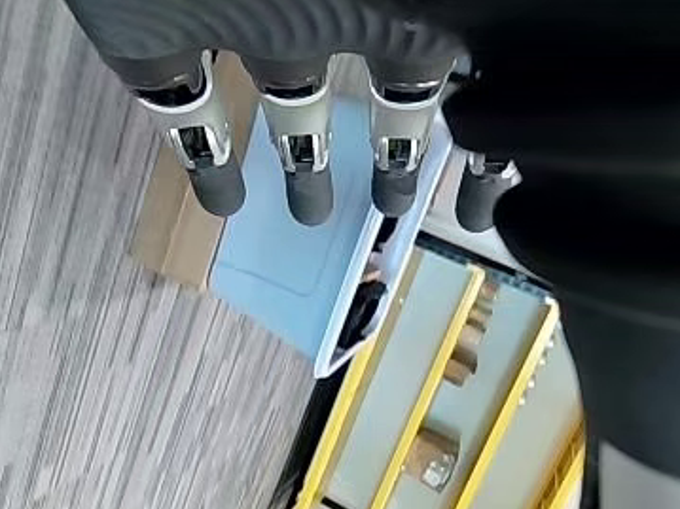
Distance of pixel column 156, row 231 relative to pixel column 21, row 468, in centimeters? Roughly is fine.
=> 46 centimeters.
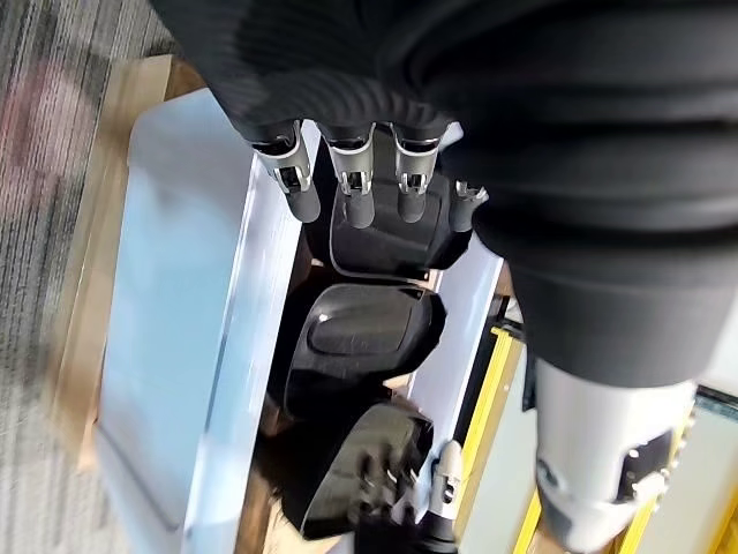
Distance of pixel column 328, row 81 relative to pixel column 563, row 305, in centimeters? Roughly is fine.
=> 7 centimeters.
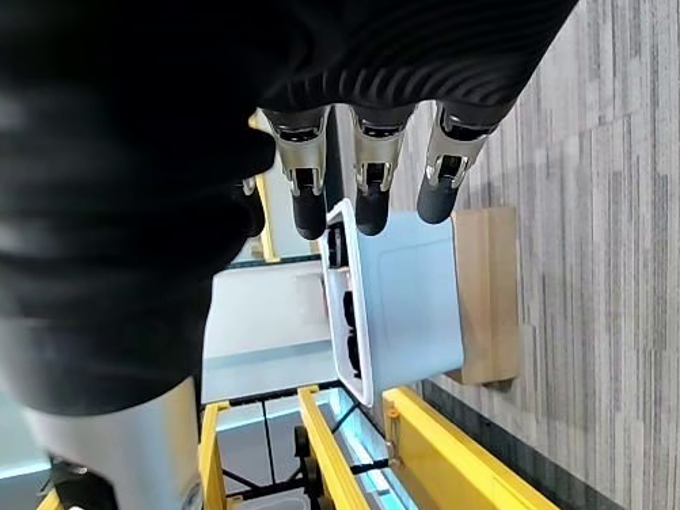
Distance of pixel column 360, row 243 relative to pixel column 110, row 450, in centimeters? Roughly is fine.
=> 81 centimeters.
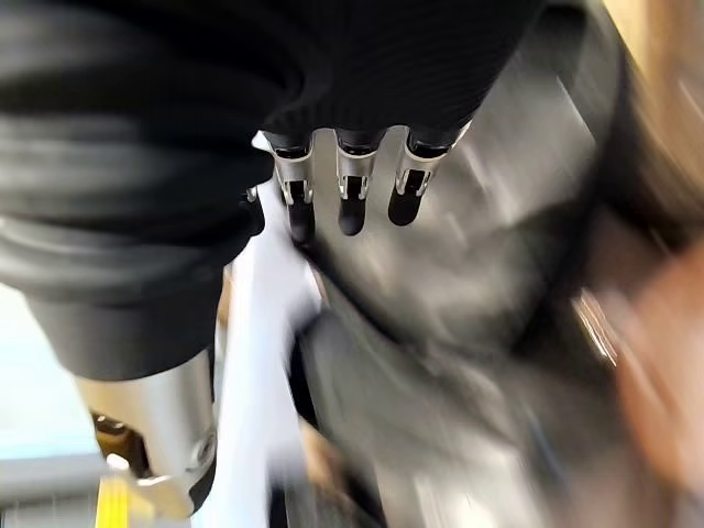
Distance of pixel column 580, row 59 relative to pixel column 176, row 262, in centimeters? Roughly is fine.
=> 19 centimeters.
